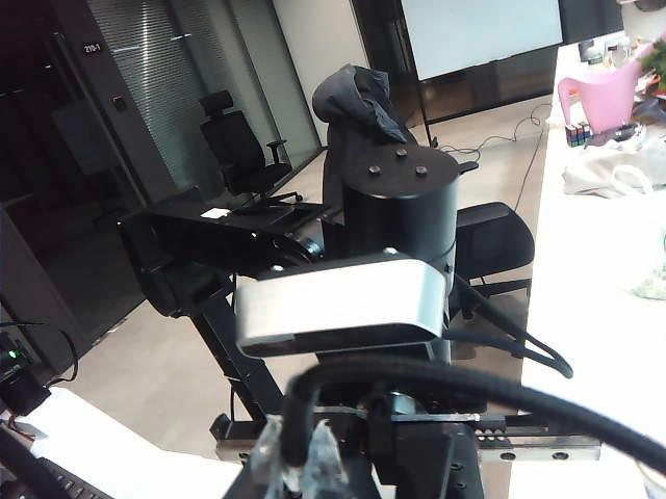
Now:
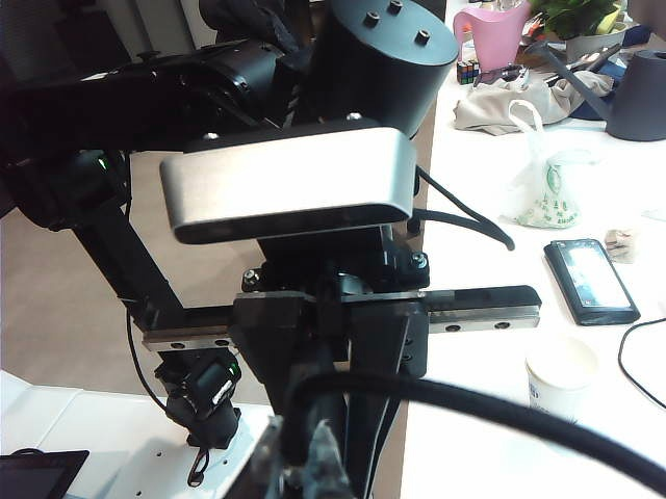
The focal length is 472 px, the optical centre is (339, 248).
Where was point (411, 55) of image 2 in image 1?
[414, 191]
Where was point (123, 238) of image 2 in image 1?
[225, 324]
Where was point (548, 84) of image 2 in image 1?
[664, 143]
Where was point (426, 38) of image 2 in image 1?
[424, 174]
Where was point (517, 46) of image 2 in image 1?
[631, 103]
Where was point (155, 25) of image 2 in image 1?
[282, 118]
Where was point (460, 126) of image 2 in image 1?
[570, 191]
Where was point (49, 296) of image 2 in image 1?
[188, 363]
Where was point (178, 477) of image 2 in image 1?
out of view
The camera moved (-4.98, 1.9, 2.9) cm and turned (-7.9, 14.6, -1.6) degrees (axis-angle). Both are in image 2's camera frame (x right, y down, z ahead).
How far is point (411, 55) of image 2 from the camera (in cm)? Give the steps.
In image 1: (414, 191)
Lens distortion: small
Without the rotation = (414, 191) rotated by (7.9, -14.6, 1.6) degrees = (296, 124)
Disparity in x = 296 - 411 = -115 px
Pixels from centre = 296 - 339 = -43 px
Depth = (focal length × move right - pixels from centre × move ahead) / disparity = (472 × (-4.98) - (-43) × 2.9) / (-115) = (-2350.56 - (-124.7)) / (-115) = -2225.86 / (-115) = 19.4 cm
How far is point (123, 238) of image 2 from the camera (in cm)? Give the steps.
In image 1: (225, 324)
Lens distortion: small
Without the rotation = (225, 324) rotated by (7.9, -14.6, 1.6) degrees = (87, 257)
Disparity in x = 87 - 123 = -36 px
Pixels from centre = 87 - 339 = -252 px
Depth = (focal length × move right - pixels from centre × move ahead) / disparity = (472 × (-4.98) - (-252) × 2.9) / (-36) = (-2350.56 - (-730.8)) / (-36) = -1619.76 / (-36) = 45.0 cm
